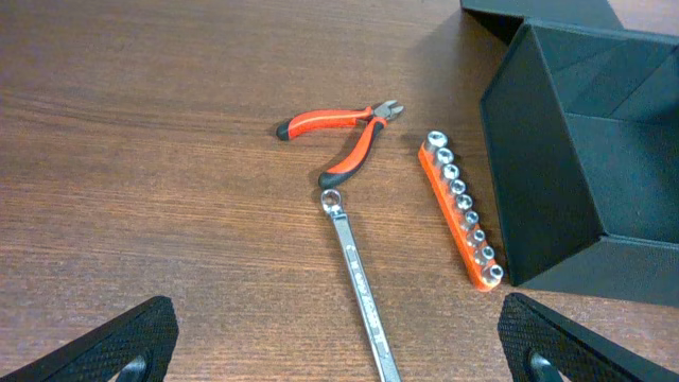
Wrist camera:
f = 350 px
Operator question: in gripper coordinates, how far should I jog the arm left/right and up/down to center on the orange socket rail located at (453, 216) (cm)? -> right by 8.0 centimetres, down by 5.0 centimetres
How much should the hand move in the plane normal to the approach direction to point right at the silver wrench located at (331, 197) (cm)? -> left by 0.6 centimetres, down by 4.2 centimetres
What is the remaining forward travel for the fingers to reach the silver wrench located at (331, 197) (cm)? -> 15.2 centimetres
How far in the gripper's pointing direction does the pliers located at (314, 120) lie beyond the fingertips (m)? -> 0.205 metres
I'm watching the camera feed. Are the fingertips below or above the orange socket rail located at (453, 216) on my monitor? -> below
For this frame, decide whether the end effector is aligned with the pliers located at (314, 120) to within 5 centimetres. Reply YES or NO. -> YES
